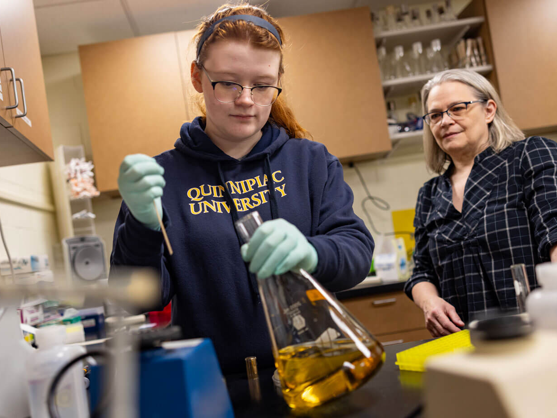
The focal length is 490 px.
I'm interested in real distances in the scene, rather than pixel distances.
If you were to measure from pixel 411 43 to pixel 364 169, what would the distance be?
32.9 inches

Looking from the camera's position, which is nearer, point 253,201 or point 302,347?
point 302,347

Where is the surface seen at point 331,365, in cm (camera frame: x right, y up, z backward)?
(6, -19, -58)

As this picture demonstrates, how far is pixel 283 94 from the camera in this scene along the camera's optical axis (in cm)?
131

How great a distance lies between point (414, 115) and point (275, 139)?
223cm

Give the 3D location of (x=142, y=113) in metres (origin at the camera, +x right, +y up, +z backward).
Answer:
(-0.78, 0.55, -2.75)

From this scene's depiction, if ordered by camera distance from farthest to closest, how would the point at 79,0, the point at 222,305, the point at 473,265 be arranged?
the point at 79,0 > the point at 473,265 > the point at 222,305

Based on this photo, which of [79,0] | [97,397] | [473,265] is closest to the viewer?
[97,397]

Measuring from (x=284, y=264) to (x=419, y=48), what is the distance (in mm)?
2660

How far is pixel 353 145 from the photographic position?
286 cm

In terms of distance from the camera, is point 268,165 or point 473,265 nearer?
point 268,165

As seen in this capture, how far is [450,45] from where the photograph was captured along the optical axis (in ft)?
10.6

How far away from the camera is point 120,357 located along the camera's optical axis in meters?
0.33

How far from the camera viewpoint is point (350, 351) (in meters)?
0.59

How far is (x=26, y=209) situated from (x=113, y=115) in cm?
71

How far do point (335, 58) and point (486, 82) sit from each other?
136cm

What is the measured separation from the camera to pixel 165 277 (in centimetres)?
97

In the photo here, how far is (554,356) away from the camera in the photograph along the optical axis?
35 centimetres

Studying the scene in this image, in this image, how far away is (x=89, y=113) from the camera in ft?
8.97

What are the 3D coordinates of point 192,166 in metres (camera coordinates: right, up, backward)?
(-0.19, 0.09, -1.07)

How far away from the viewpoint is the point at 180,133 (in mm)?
1132

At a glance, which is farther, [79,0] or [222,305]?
[79,0]

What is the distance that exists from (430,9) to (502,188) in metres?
2.00
